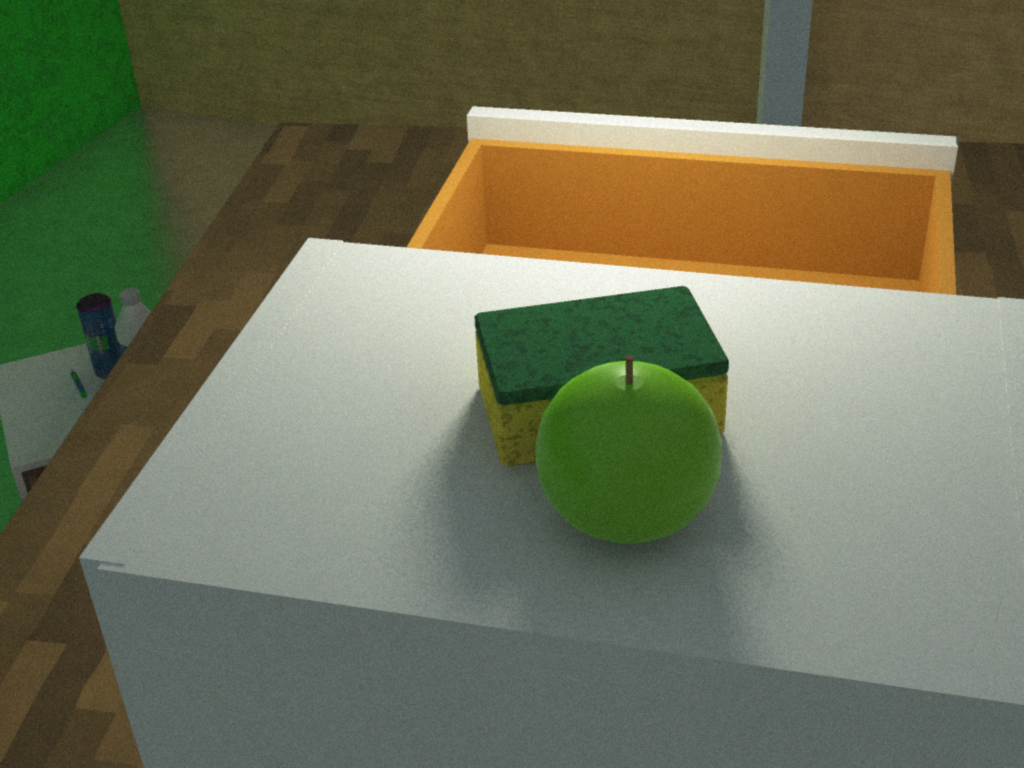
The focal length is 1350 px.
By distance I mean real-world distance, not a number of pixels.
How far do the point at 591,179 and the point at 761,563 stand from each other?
393 millimetres

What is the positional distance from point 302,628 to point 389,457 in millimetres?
79

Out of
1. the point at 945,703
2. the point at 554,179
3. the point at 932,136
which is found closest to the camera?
the point at 945,703

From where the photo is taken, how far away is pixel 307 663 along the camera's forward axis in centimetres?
46.8

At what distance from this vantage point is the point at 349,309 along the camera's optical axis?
0.595m

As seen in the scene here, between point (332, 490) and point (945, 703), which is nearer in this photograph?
point (945, 703)

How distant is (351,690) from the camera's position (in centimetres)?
47.1

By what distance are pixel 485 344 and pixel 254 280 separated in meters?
1.224

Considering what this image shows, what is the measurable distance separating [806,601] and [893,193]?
1.268ft

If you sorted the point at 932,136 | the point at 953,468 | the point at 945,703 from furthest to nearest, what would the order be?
the point at 932,136, the point at 953,468, the point at 945,703

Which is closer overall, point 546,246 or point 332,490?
point 332,490

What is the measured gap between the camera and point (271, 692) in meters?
0.482

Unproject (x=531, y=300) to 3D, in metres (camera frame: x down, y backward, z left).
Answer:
(-0.037, -0.595, -0.009)

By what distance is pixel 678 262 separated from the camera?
2.675 ft

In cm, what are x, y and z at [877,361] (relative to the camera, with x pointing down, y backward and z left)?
(-0.9, -54.6, -14.8)

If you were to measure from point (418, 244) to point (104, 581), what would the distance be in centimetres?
29.5

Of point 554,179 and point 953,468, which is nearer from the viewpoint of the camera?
point 953,468

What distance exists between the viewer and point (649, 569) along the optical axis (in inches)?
17.86

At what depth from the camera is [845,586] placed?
44.3cm

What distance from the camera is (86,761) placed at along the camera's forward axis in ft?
3.552

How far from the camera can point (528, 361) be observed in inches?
19.49

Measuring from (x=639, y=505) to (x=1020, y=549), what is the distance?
133mm

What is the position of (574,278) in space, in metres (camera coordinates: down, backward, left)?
(-0.048, -0.608, -0.028)
